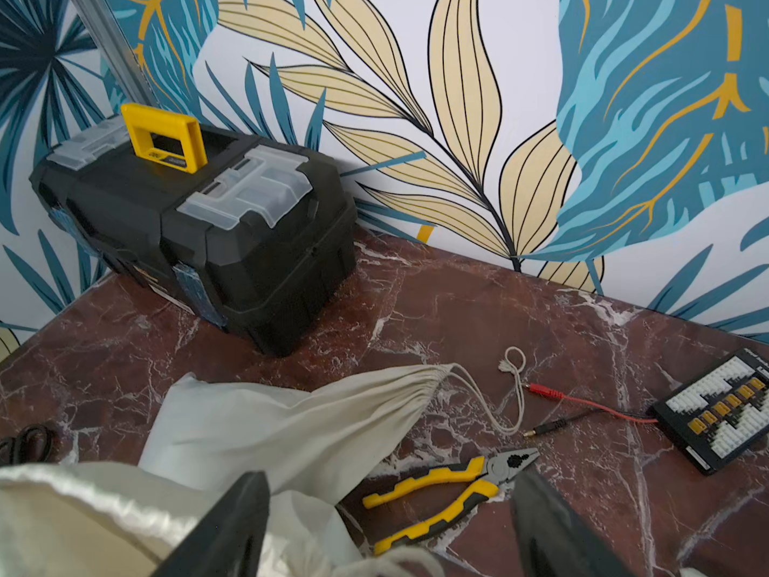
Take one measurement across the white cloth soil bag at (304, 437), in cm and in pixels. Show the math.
Real span ≈ 24.2 cm
Edges: (146, 443), (405, 434)
Apparent span = √((405 - 146)² + (443 - 434)²) = 259 px
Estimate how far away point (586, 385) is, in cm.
41.1
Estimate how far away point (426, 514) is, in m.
0.347
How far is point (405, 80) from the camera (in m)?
0.430
